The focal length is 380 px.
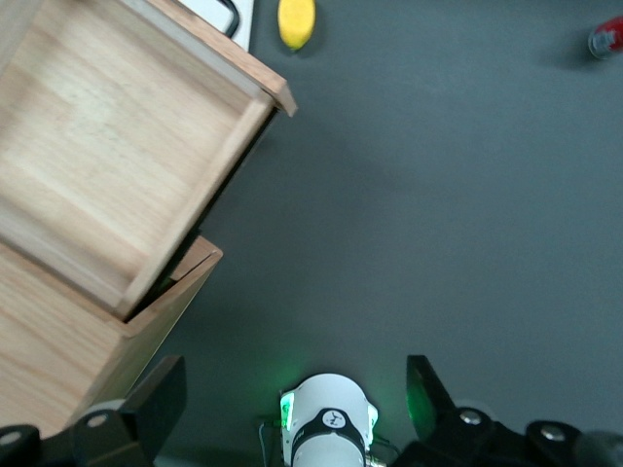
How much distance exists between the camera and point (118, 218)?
0.349m

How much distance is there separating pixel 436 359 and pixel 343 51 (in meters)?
0.577

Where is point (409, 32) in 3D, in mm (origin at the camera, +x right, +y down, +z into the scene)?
(147, -318, 586)

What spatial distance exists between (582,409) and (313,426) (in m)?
0.545

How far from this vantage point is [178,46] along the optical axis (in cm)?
31.8

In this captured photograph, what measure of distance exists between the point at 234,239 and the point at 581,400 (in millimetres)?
740

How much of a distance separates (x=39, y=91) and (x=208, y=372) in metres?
0.564

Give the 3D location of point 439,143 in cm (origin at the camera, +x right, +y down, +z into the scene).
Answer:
(20.6, -15.1, 62.4)

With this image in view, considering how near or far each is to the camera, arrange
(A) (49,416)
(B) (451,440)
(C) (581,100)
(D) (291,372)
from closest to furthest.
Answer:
(B) (451,440) < (A) (49,416) < (C) (581,100) < (D) (291,372)

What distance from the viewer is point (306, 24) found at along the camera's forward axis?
55.2 centimetres

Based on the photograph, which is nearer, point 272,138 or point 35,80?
point 35,80

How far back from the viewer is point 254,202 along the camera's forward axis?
65.4 centimetres

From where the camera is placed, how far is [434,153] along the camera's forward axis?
2.059 feet

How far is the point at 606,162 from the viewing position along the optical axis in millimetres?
624

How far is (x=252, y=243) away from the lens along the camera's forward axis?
671 mm

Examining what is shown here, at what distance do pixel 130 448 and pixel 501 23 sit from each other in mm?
707

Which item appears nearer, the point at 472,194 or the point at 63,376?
the point at 63,376

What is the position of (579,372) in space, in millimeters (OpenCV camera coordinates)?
(507, 266, 714)

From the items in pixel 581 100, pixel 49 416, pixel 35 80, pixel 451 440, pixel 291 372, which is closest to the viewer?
pixel 451 440

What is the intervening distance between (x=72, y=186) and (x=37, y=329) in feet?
0.439

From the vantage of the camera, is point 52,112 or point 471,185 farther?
point 471,185

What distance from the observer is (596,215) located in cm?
64.5

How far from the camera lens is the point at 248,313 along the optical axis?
2.302ft
